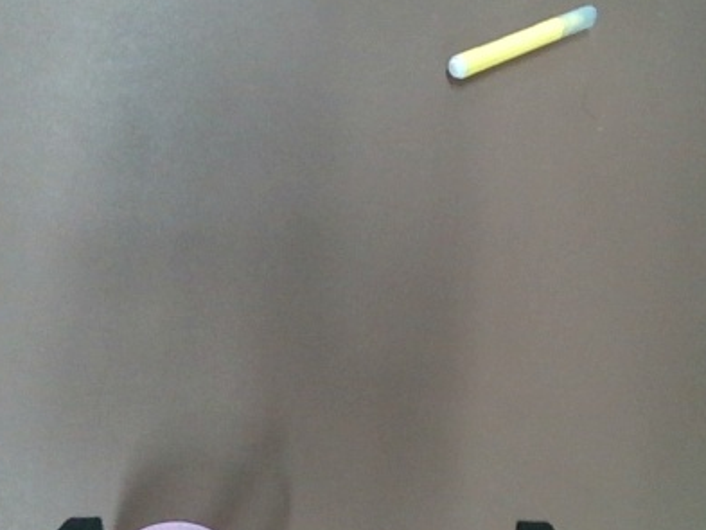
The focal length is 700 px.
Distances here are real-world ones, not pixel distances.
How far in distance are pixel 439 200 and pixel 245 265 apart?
0.446ft

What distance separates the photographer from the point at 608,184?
0.505m

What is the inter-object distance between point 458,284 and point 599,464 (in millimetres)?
153

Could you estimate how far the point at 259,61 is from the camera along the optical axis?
436 millimetres

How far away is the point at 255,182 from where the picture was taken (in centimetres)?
42.0

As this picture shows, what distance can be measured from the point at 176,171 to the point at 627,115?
334 millimetres

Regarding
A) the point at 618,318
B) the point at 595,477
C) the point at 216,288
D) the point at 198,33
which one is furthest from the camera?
the point at 618,318

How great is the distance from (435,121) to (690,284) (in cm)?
22.7

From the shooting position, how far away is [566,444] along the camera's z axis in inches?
17.79

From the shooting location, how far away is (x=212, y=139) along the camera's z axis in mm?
416

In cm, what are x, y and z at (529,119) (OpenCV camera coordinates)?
(12.4, -10.2, 49.3)

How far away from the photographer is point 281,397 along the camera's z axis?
39.8 centimetres

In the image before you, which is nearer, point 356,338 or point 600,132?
point 356,338

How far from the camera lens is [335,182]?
0.436 metres

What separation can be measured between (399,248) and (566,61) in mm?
201

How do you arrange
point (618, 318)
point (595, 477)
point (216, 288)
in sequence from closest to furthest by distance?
point (216, 288)
point (595, 477)
point (618, 318)

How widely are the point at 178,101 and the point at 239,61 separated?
47mm

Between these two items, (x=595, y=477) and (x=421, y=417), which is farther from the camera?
(x=595, y=477)

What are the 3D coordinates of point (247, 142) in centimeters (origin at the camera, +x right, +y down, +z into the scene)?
(-6.4, -7.3, 42.3)

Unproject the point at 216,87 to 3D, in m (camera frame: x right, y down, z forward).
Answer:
(-0.082, -0.107, 0.424)

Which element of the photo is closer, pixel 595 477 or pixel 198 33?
pixel 198 33

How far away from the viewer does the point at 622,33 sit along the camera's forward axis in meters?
0.537

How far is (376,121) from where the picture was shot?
17.89 inches
